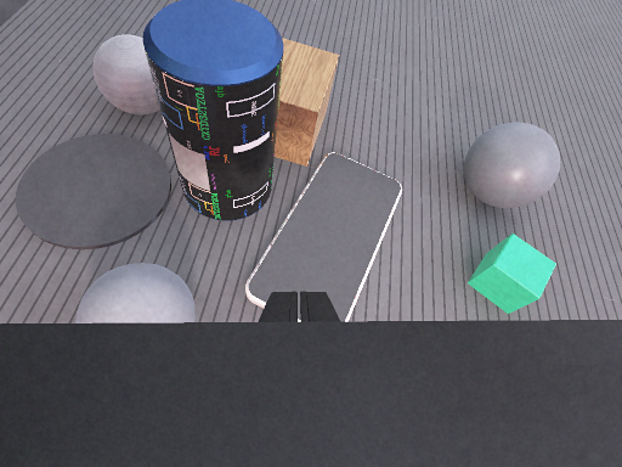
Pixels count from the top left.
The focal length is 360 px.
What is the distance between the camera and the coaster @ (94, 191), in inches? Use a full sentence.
The distance between the lens and the coaster @ (94, 191) is 9.8 in.
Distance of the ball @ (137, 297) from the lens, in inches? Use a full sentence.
The camera is separated from the ball @ (137, 297) by 6.6 in.
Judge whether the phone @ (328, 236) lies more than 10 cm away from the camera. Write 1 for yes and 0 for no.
1
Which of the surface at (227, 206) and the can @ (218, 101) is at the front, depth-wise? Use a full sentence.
Measured from the camera, the closer of the surface at (227, 206) and the can @ (218, 101) is the can @ (218, 101).
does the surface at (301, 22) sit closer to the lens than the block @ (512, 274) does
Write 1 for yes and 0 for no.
0
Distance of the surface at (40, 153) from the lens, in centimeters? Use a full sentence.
In camera coordinates, the surface at (40, 153) has a depth of 26.3 cm.
